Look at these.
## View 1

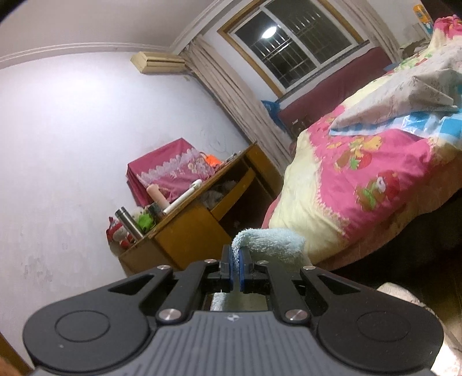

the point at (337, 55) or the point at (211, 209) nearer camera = the point at (211, 209)
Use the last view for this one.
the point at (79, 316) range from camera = 4cm
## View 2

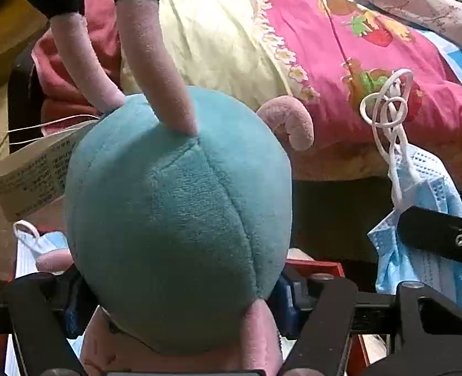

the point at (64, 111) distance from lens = 42cm
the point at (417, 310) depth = 8cm
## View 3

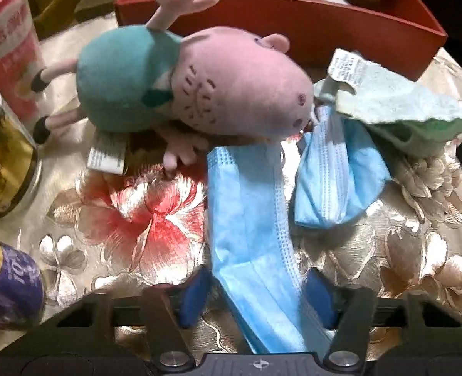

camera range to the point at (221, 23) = 20cm
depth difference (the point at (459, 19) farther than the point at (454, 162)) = 21cm
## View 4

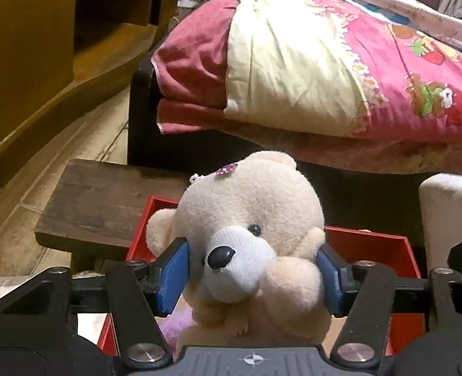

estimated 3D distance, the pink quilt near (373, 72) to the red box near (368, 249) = 23cm
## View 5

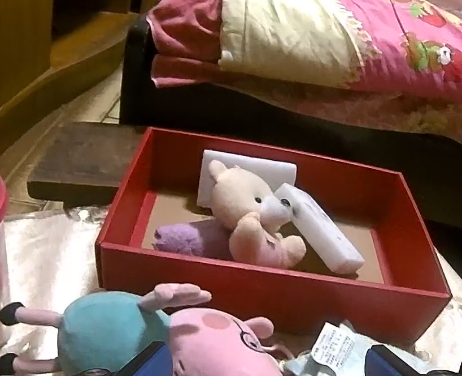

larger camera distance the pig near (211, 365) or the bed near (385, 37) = the bed
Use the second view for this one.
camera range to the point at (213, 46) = 42cm
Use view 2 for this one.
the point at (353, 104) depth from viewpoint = 44cm
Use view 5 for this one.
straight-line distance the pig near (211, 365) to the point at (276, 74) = 41cm
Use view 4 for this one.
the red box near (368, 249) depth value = 37cm
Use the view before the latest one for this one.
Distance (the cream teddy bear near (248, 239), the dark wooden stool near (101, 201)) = 35cm
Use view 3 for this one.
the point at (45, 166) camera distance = 19cm
